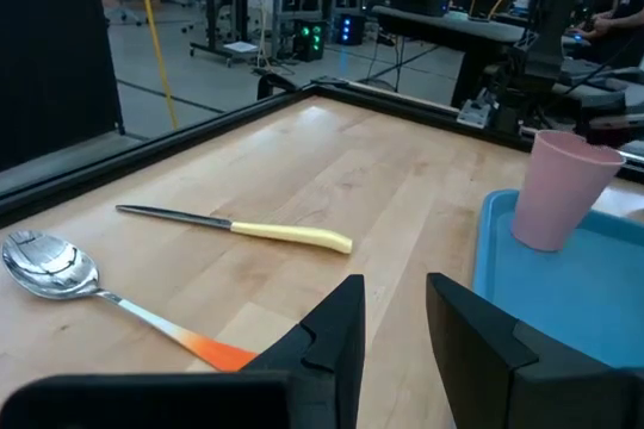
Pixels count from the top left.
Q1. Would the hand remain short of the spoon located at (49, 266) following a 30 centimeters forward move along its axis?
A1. no

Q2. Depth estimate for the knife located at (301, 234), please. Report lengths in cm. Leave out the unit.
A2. 34

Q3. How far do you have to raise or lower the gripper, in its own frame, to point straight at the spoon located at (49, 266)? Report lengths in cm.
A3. down by 6

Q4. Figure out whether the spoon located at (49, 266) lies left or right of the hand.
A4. left

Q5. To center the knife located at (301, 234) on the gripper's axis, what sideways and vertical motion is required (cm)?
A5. left by 6 and down by 8

